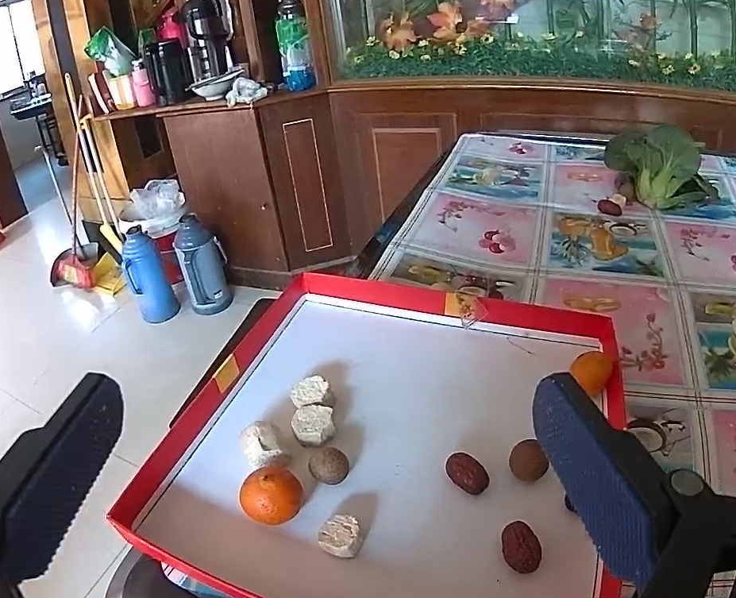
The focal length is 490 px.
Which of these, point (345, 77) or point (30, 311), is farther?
point (30, 311)

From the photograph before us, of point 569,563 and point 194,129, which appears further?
point 194,129

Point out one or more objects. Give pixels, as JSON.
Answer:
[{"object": "red tray", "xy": [213, 375]}]

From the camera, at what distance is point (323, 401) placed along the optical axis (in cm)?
30.3

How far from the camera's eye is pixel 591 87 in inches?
46.24

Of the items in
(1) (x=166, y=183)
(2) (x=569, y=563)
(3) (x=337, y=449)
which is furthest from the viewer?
(1) (x=166, y=183)

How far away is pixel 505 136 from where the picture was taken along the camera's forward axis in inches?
29.97

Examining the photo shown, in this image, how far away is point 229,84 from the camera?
1401 mm

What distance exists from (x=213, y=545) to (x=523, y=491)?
17.3 cm

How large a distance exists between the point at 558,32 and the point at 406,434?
1352 mm

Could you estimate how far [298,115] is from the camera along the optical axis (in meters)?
1.461

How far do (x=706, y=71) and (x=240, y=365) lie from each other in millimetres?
1494

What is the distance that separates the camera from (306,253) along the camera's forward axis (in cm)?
173.6

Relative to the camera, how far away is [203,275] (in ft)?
5.370

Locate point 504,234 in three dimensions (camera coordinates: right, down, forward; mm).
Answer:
(147, -66, 509)

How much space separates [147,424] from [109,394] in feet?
4.485

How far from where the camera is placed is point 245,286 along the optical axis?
6.003ft

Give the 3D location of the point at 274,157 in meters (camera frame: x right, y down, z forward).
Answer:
(-0.300, -0.452, 1.505)
